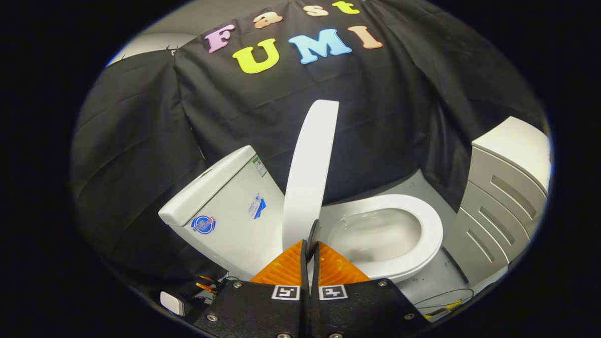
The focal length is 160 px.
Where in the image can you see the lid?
(309, 177)

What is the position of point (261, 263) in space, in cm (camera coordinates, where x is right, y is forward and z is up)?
(-10.6, 34.2, -28.0)

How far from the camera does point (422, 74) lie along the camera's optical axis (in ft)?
2.126

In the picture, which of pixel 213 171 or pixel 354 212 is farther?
pixel 354 212

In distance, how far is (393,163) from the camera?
110.1 cm

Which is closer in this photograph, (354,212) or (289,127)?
(354,212)

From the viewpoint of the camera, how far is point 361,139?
3.424ft

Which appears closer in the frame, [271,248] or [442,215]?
[271,248]

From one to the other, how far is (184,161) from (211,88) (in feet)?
2.137

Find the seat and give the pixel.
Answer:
[428, 237]

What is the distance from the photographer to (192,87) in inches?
35.12

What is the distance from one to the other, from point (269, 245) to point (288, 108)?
2.990 ft

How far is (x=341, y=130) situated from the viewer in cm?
102.8

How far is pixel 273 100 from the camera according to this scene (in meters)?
0.973

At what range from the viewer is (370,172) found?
1.143 meters

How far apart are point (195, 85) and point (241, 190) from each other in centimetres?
116.6

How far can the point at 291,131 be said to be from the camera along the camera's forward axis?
105.4 centimetres

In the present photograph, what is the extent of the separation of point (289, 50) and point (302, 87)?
364mm

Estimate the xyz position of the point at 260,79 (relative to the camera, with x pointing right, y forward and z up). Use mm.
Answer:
(-287, 913, 695)
